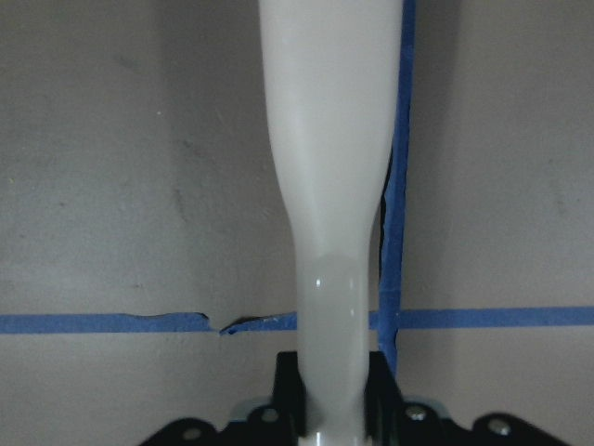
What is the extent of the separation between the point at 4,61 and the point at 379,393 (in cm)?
18.5

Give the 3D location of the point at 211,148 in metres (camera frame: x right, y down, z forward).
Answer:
(-0.038, -0.030, 0.177)

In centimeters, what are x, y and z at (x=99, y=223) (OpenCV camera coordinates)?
(-8.8, 0.1, 18.6)

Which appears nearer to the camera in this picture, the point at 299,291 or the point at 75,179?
the point at 299,291

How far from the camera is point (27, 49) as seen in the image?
16.6 centimetres

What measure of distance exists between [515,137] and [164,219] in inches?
5.96

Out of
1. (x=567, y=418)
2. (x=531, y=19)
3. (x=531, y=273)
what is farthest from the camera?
(x=567, y=418)

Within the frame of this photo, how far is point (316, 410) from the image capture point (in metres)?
0.13

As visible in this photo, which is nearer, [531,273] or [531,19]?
[531,19]

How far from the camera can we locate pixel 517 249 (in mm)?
190

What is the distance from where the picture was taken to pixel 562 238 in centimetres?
18.9

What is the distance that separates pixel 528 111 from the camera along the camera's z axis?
6.81 inches

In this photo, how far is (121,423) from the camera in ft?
0.71

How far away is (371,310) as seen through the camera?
0.651ft

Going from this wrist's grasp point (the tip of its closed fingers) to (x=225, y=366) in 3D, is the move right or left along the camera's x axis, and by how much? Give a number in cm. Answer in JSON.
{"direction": "left", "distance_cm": 4.8}

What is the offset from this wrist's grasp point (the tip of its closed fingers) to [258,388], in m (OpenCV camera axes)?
(-0.033, 0.023, 0.052)

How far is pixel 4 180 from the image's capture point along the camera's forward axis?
181 millimetres

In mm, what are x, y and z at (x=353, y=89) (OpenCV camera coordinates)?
(14, -35, 115)

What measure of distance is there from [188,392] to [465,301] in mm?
140

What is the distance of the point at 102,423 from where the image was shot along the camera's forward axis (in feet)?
0.71

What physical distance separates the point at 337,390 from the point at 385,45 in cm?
9.9

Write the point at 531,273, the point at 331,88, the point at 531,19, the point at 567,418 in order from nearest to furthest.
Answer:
1. the point at 331,88
2. the point at 531,19
3. the point at 531,273
4. the point at 567,418

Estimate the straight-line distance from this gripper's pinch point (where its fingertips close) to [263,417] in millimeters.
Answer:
54

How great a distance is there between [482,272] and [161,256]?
0.14 meters

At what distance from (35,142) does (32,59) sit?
3.2 centimetres

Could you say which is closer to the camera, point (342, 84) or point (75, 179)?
point (342, 84)

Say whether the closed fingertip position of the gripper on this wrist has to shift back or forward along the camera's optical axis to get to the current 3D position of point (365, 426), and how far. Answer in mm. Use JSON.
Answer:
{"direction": "back", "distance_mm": 29}
